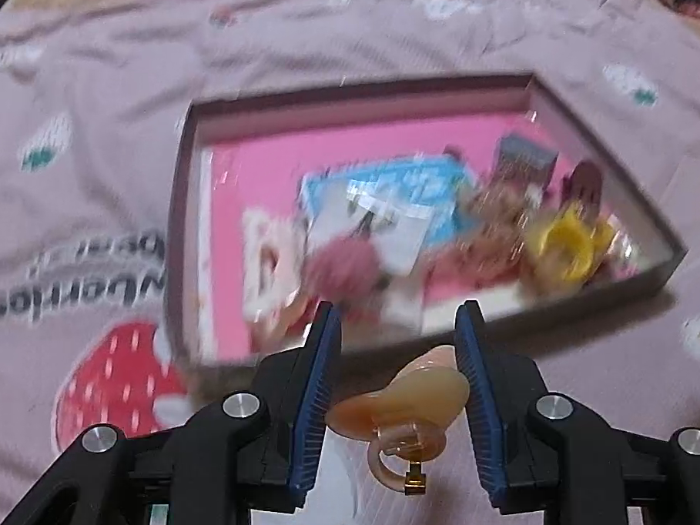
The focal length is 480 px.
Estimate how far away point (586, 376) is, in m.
0.236
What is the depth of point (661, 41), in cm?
57.8
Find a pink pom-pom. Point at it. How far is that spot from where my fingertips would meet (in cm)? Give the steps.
Where the fingertips would meet: pixel (394, 327), depth ≈ 13.1 cm
Pink pom-pom: pixel (346, 270), depth ≈ 22.4 cm
Forward = object depth − fingertip depth = 22.4 − 13.1 = 9.3 cm
Right of the fingertips ≈ -2.3 cm
Down from the fingertips ≈ -0.3 cm
Total distance = √(forward² + right² + down²) = √(9.3² + (-2.3)² + (-0.3)²) = 9.6 cm
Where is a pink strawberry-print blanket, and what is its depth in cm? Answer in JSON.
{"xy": [0, 169], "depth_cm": 30.3}
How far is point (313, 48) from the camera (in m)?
0.454
